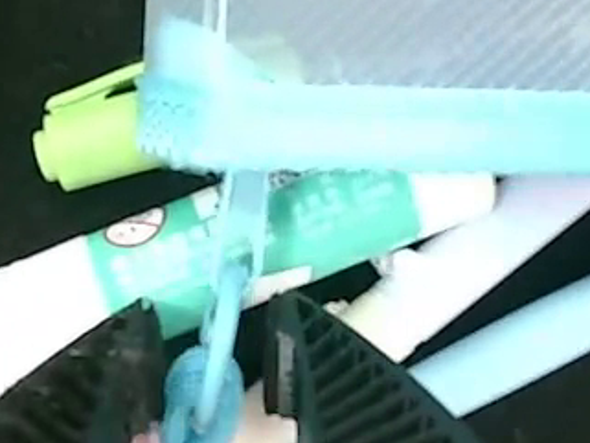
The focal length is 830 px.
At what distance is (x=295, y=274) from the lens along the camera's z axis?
130 mm

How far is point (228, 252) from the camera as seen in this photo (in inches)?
4.87

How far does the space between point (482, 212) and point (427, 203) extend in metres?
0.010

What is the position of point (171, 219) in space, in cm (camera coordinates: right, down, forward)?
(-1.9, 0.0, 12.6)

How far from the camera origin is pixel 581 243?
152 millimetres

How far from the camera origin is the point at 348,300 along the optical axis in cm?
14.6

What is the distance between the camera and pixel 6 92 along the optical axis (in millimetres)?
130

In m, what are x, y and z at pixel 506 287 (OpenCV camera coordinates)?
(0.037, 0.012, 0.152)

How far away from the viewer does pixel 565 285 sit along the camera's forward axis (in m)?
0.153

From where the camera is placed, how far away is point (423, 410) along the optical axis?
10.3cm

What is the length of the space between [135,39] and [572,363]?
0.098m

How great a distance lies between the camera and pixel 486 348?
147 millimetres

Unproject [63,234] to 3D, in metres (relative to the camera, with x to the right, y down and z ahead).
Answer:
(-0.039, 0.002, 0.137)

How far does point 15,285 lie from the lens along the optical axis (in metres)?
0.125
